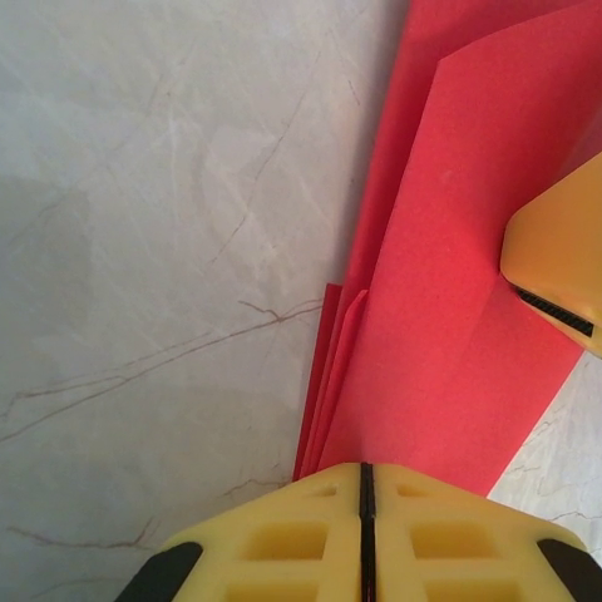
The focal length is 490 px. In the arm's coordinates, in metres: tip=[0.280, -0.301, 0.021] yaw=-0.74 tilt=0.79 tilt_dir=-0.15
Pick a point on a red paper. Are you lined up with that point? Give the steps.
Red paper: at (440, 369)
Going straight down, the gripper lands at: (354, 482)
Offset right in the picture ≈ 0.019 m
Offset up in the picture ≈ 0.021 m
Picture right, in the arm's axes = (cos(yaw), sin(yaw)) = (cos(-0.74), sin(-0.74)) = (0.738, -0.674)
Picture up, in the arm's axes = (-sin(yaw), cos(yaw)) = (0.674, 0.738)
Move = offset right × picture right + offset up × picture up = 0.019 × (0.738, -0.674) + 0.021 × (0.674, 0.738) = (0.028, 0.003) m
Target = tip + move = (0.280, -0.301) + (0.028, 0.003) = (0.308, -0.298) m
Length of the move = √(0.028² + 0.003²) = 0.028 m
Lined up (within 0.02 m)? 0.028 ≥ 0.02, so no
